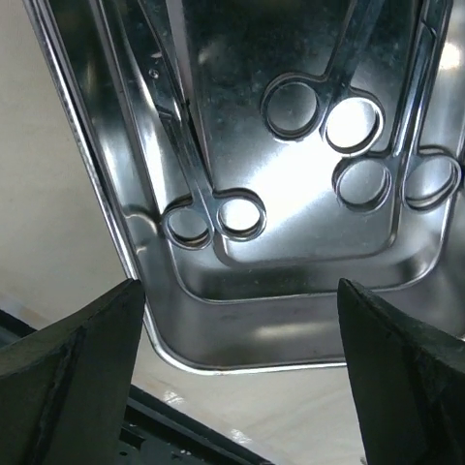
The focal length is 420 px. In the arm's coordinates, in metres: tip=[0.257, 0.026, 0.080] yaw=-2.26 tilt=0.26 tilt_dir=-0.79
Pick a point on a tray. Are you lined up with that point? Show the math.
Tray: at (313, 136)
Where the gripper would land: (235, 195)
Offset right in the picture ≈ 0.034 m
Offset up in the picture ≈ 0.031 m
Picture right, in the arm's axes = (cos(yaw), sin(yaw)) = (cos(-2.26), sin(-2.26)) = (-0.636, -0.772)
Picture up, in the arm's axes = (-sin(yaw), cos(yaw)) = (0.772, -0.636)
Move = offset right · picture right + offset up · picture up = 0.034 · (-0.636, -0.772) + 0.031 · (0.772, -0.636) = (0.002, -0.046) m
New position = tip + move = (0.257, 0.026) + (0.002, -0.046) = (0.259, -0.020) m
Distance to move = √(0.002² + (-0.046)²) = 0.046 m
Lined up (within 0.02 m)? 0.046 ≥ 0.02, so no
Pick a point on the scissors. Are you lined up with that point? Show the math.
Scissors: at (330, 86)
Where the gripper would land: (235, 195)
Offset right in the picture ≈ 0.038 m
Offset up in the picture ≈ 0.052 m
Picture right, in the arm's axes = (cos(yaw), sin(yaw)) = (cos(-2.26), sin(-2.26)) = (-0.636, -0.772)
Picture up, in the arm's axes = (-sin(yaw), cos(yaw)) = (0.772, -0.636)
Move = offset right · picture right + offset up · picture up = 0.038 · (-0.636, -0.772) + 0.052 · (0.772, -0.636) = (0.016, -0.062) m
New position = tip + move = (0.257, 0.026) + (0.016, -0.062) = (0.273, -0.036) m
Distance to move = √(0.016² + (-0.062)²) = 0.064 m
Lined up (within 0.02 m)? 0.064 ≥ 0.02, so no
